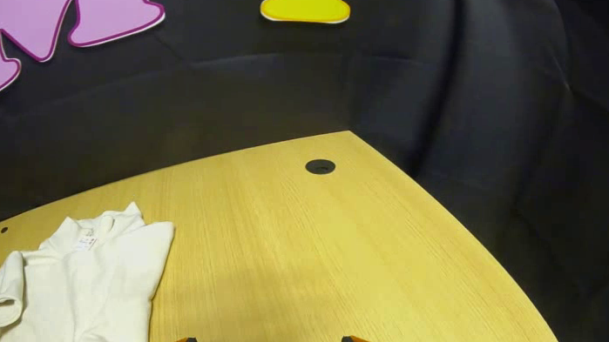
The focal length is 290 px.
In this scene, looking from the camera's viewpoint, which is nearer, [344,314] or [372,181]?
[344,314]

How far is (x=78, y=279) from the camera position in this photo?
259 mm

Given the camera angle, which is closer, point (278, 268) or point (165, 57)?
point (278, 268)

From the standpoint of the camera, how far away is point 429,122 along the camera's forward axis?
2.056ft

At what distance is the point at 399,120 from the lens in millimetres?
643

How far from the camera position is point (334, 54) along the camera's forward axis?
517mm

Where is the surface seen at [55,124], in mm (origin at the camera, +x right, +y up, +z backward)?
(-431, 128, -350)

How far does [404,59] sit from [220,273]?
24.18 inches

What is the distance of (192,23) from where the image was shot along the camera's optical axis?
1.215 feet

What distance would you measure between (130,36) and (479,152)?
718 mm

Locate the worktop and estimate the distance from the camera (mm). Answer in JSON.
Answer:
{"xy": [311, 251], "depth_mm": 334}

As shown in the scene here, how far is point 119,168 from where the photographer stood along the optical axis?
489 mm

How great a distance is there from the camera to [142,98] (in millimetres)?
417

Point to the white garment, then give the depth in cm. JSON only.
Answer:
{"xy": [76, 304], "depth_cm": 21.8}

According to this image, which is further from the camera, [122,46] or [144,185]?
[144,185]

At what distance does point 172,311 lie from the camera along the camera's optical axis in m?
0.247

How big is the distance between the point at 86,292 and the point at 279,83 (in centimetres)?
50.7

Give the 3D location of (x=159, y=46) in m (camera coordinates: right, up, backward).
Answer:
(-0.217, 0.244, -0.370)

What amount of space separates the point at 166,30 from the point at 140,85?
0.385 feet
